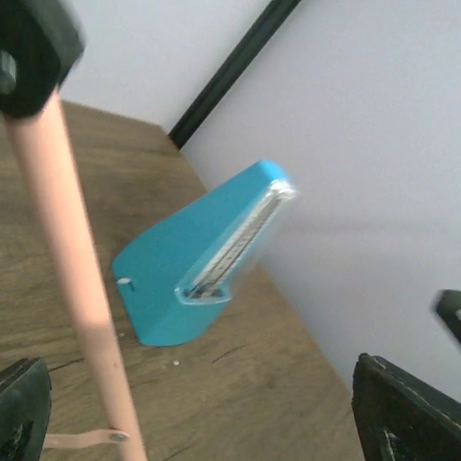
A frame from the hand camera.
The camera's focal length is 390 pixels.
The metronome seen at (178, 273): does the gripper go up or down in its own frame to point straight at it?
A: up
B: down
B
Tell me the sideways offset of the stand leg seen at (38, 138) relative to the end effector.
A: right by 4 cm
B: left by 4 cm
B
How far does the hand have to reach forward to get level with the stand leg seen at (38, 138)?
2 cm
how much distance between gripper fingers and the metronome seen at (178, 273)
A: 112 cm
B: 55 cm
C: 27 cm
C
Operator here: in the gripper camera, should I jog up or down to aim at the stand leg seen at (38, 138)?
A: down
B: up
B
